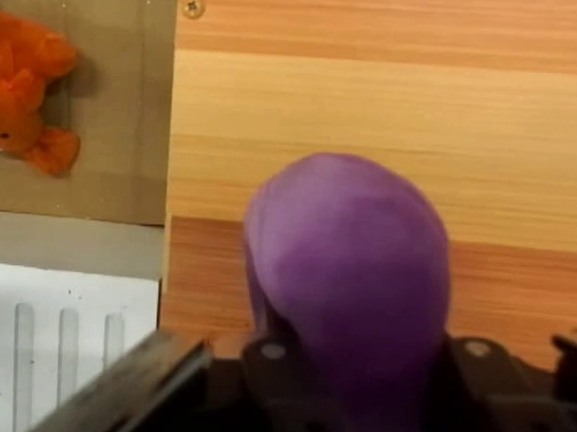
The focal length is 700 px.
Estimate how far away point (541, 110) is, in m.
0.239
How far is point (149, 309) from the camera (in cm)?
27.8
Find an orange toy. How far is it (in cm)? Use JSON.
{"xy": [22, 54], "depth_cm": 32.4}
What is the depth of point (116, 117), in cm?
36.3
